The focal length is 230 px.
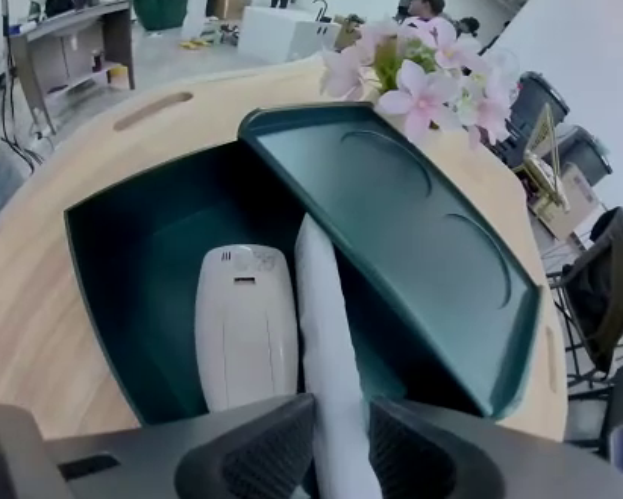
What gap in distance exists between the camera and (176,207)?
15.3cm

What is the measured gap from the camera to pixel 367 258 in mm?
114

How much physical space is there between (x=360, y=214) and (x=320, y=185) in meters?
0.029

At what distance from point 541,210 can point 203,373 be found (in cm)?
280.0

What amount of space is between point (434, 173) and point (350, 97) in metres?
0.116

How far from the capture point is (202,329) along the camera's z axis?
10.9 cm

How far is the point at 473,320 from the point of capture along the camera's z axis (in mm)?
113

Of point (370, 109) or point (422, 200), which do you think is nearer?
point (422, 200)

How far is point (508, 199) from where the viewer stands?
44.3 centimetres

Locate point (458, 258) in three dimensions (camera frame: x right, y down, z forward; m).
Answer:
(0.099, 0.004, 0.137)

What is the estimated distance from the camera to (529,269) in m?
0.309

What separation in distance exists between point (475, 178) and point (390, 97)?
380mm

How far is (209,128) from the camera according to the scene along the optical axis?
245mm

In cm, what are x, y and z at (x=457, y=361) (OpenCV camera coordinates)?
(7.6, 5.8, 9.6)

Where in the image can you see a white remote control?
[332, 382]

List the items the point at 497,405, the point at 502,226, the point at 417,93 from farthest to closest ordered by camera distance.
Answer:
the point at 502,226 → the point at 417,93 → the point at 497,405

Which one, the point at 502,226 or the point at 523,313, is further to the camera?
the point at 502,226

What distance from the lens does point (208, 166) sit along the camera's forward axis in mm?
145
